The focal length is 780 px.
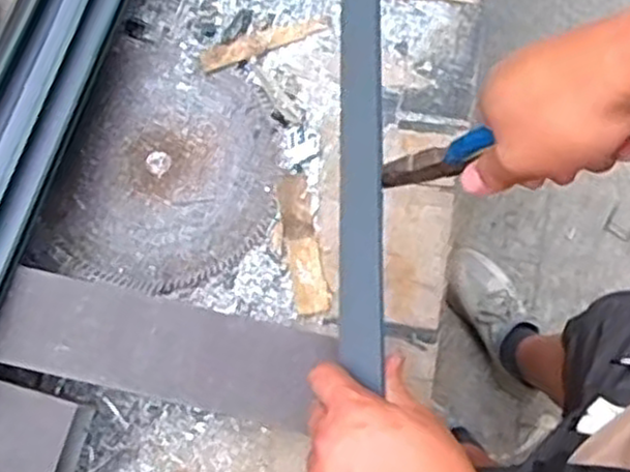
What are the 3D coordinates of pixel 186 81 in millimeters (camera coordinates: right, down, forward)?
(-128, -155, 770)

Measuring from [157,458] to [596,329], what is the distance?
0.488 meters

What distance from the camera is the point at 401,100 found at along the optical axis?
757 millimetres

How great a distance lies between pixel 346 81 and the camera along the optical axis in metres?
0.623

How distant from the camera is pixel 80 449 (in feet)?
2.333

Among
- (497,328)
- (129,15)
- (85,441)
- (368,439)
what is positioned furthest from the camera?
(497,328)

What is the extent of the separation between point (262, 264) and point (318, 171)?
0.105m

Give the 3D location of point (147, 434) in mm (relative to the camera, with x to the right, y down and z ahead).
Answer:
(-155, 184, 719)

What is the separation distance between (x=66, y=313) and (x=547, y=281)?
3.362ft

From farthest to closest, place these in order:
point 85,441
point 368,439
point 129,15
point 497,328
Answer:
point 497,328
point 129,15
point 85,441
point 368,439

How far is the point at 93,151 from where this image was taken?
30.04 inches

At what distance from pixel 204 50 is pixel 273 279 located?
0.797 feet

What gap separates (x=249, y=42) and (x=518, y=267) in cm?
83.4

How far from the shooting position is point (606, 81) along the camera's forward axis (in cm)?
36.7

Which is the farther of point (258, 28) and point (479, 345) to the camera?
point (479, 345)

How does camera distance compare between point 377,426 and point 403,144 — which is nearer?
point 377,426

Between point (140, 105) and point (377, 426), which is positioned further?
point (140, 105)

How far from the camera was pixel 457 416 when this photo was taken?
4.609ft

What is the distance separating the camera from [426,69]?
30.07 inches

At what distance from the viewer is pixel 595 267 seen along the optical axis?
146.9cm

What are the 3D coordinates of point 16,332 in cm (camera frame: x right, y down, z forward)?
(-24.8, 8.0, 64.0)

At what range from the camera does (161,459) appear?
2.348 feet

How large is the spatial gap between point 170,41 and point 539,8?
1.004m
